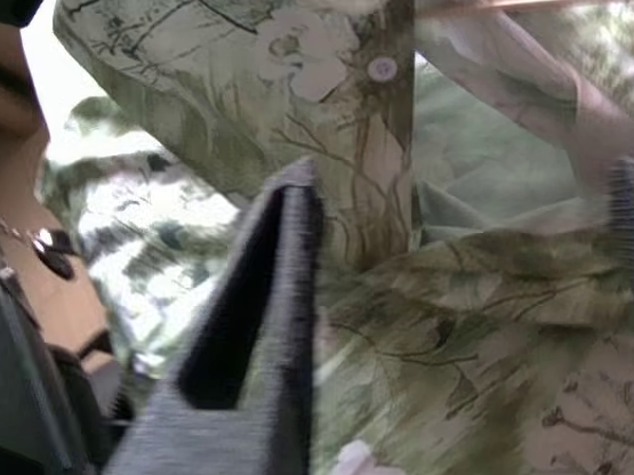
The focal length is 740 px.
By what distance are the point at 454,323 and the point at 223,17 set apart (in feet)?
0.640

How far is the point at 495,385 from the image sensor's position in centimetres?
35.7

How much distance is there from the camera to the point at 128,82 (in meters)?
0.303

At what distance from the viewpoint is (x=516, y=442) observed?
343mm

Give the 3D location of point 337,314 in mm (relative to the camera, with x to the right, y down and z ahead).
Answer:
(13, 43, 421)

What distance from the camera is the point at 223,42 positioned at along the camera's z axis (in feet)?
0.916

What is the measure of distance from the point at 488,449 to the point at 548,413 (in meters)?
0.034

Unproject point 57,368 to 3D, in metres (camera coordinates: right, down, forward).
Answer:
(-0.205, 0.104, 0.627)

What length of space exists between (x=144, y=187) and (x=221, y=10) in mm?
282

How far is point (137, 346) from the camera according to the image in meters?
0.492

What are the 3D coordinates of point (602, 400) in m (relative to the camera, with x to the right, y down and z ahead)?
(0.132, 0.075, 0.329)

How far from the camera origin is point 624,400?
12.76 inches

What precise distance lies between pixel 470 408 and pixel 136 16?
234 millimetres

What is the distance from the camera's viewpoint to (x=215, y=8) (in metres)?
0.276

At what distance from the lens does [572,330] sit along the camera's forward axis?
343mm

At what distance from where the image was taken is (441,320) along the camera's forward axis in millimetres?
386
